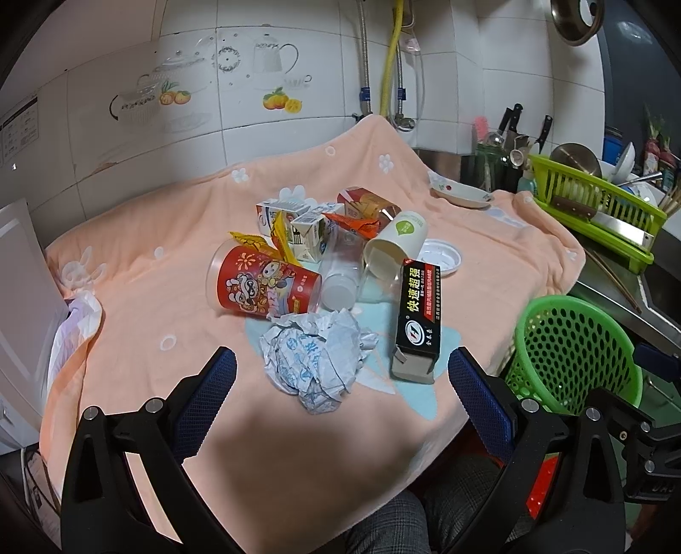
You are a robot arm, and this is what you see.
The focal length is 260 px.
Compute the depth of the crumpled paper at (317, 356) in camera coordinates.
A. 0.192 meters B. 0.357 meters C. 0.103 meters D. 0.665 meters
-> A
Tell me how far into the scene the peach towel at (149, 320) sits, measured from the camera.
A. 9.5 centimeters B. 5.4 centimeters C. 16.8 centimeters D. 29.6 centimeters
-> D
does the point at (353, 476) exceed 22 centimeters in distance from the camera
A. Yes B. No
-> B
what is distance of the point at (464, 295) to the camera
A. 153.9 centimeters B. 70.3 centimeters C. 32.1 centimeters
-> C
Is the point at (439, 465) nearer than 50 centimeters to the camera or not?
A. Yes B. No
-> A
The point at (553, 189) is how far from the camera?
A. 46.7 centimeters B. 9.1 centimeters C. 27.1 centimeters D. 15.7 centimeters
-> A
